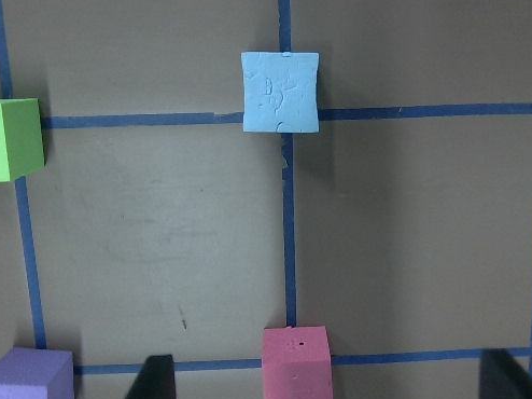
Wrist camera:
[request] I'm curious how wide the block at 278,79 is.
[reply] approximately 0.053 m
